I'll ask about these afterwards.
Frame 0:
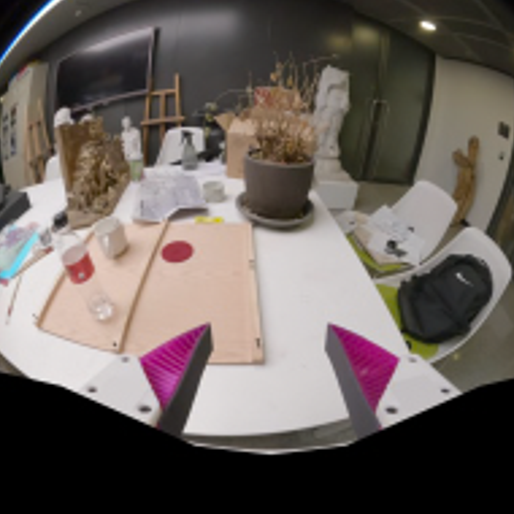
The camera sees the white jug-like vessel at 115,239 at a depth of 54.4 cm.
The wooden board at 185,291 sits 51.2 cm from the camera.
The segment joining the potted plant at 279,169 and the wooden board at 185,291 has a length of 39.9 cm.
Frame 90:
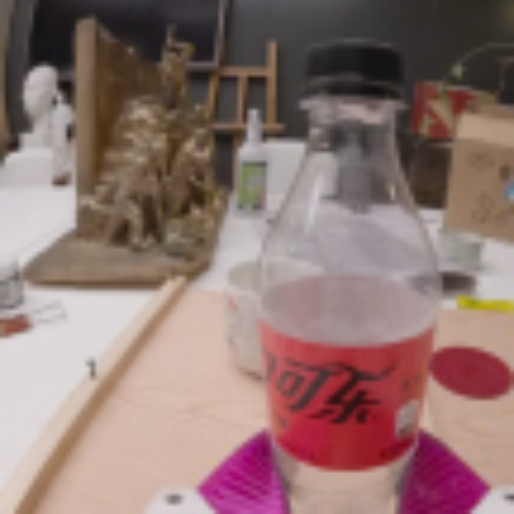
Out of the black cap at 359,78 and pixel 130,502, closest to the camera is the black cap at 359,78.
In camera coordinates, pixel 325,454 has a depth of 10.1 cm.
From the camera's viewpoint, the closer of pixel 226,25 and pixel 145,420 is pixel 145,420.
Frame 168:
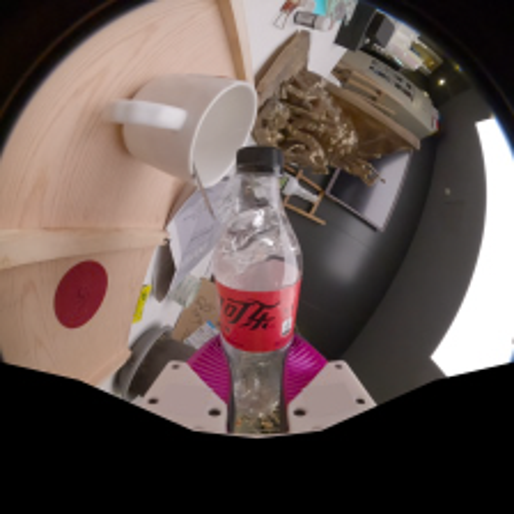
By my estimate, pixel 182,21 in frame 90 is 220.4 cm from the camera.
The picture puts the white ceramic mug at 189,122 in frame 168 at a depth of 8.5 cm.
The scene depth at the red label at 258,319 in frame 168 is 9.9 cm.
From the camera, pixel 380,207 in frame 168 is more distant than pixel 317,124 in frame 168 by 176.0 cm.
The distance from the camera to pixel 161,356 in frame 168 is 37.2 cm.
